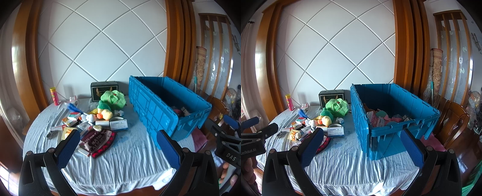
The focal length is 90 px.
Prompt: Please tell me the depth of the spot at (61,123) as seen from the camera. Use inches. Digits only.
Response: 25.5

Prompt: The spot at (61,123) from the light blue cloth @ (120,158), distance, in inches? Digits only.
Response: 21.4

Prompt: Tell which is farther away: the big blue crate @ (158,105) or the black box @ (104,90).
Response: black box

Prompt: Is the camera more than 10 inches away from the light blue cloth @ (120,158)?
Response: Yep.

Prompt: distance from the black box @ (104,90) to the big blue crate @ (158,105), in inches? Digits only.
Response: 24.0

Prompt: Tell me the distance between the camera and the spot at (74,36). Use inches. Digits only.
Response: 26.5

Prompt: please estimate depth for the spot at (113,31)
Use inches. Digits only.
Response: 28.5

